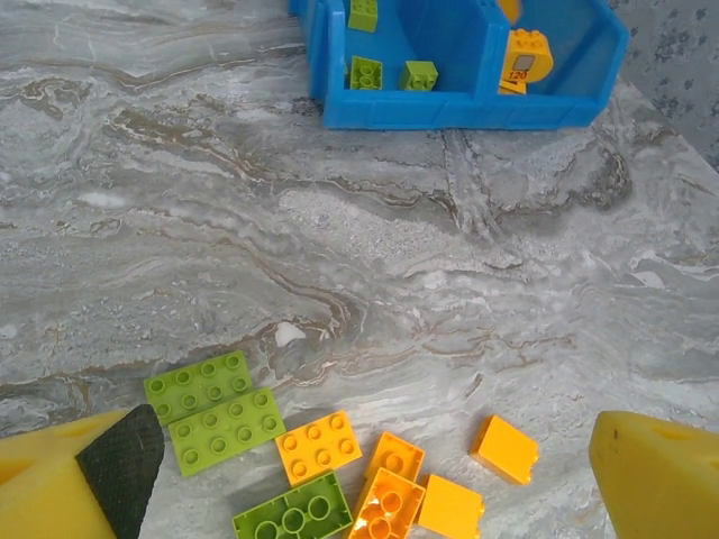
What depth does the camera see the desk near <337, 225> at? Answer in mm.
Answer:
382 mm.
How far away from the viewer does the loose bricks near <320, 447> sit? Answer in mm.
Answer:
277 mm.
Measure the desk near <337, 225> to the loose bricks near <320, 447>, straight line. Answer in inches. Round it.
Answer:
7 in.
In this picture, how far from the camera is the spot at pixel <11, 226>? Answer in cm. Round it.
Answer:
31 cm.
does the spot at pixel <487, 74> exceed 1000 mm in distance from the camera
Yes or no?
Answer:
No.
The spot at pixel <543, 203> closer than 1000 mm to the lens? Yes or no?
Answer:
Yes.
